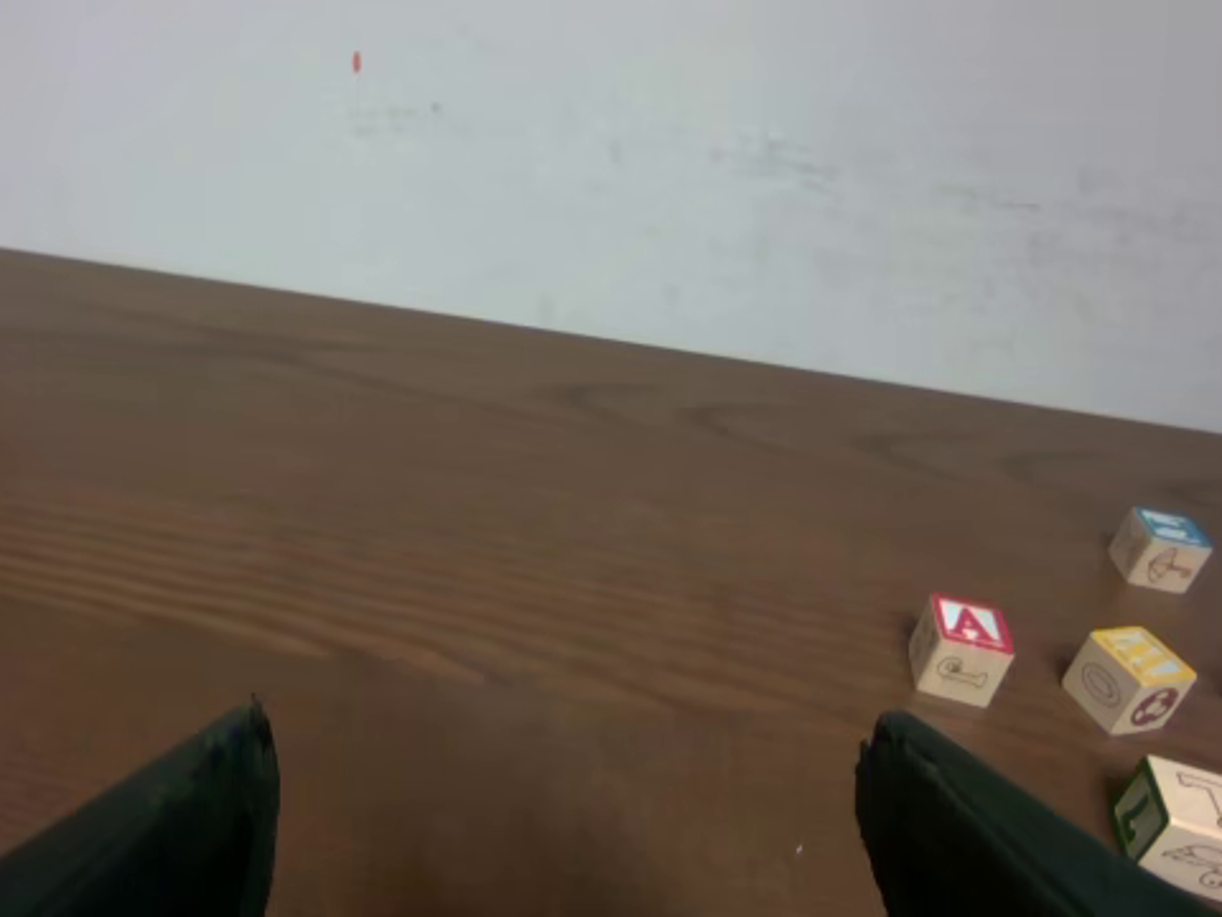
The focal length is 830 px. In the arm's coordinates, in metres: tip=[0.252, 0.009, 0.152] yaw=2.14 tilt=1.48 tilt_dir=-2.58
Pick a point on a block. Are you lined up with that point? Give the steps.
Block: pixel (1190, 829)
Going straight down, the gripper lands: below the picture
Gap right in the picture ≈ 0.219 m
Gap up in the picture ≈ 0.101 m
Picture right, in the arm's axes = (cos(yaw), sin(yaw)) = (cos(2.14), sin(2.14)) = (-0.539, 0.842)
Picture up, in the arm's axes = (-sin(yaw), cos(yaw)) = (-0.842, -0.539)
Move = gap right * picture right + gap up * picture up = 0.219 * (-0.539, 0.842) + 0.101 * (-0.842, -0.539) = (-0.203, 0.130) m
Goal = tip + move = (0.252, 0.009) + (-0.203, 0.130) = (0.049, 0.139) m
Distance to move = sqrt((-0.203)^2 + 0.130^2) = 0.241 m
Lined up (within 0.02 m)? 0.241 >= 0.02, so no
